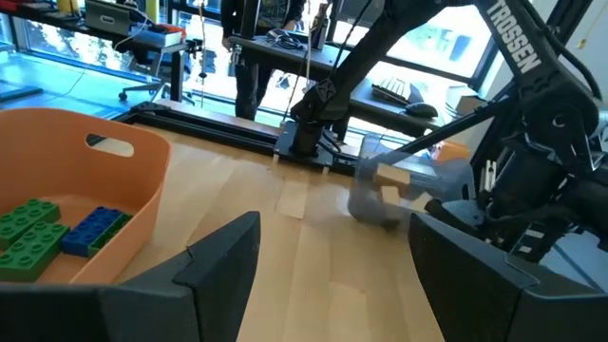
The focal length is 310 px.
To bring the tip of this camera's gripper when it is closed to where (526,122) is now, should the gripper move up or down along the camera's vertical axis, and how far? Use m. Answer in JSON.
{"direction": "up", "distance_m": 0.078}

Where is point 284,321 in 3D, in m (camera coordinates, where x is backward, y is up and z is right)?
(-0.323, -0.156, -0.024)

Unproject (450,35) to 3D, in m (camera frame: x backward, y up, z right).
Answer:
(-2.951, 1.338, 1.394)

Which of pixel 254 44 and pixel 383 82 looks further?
pixel 383 82

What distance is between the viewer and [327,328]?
32.8 centimetres

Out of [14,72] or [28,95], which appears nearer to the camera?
[28,95]

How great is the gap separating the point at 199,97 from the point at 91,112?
88.5 centimetres

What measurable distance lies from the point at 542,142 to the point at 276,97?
9.544 feet

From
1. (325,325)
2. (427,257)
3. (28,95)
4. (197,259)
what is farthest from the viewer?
(28,95)

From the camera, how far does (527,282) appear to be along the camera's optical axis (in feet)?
0.200

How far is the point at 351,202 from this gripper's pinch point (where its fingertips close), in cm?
40.3

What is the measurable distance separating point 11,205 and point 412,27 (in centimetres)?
56.4

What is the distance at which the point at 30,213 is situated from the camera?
1.063 ft

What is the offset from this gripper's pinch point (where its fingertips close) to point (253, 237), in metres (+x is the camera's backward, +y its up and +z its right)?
(0.012, -0.001, -0.027)

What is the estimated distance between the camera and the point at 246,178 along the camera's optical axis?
548 millimetres

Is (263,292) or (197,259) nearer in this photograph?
(197,259)

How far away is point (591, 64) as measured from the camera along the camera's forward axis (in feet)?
7.437

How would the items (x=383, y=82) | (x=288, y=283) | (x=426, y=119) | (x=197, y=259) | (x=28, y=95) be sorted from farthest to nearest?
1. (x=28, y=95)
2. (x=383, y=82)
3. (x=426, y=119)
4. (x=288, y=283)
5. (x=197, y=259)

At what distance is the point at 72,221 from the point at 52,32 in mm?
3731

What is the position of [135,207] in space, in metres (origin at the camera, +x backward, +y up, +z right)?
(-0.396, -0.044, -0.222)

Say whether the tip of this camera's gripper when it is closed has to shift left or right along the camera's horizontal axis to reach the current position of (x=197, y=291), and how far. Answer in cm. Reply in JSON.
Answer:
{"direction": "left", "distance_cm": 3.2}

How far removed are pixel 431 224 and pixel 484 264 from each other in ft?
0.084

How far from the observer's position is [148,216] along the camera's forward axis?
32.0 centimetres

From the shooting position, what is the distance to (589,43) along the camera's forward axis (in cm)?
224.3

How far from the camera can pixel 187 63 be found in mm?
2041

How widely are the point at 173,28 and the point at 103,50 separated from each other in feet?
5.673

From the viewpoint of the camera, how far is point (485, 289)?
67 millimetres
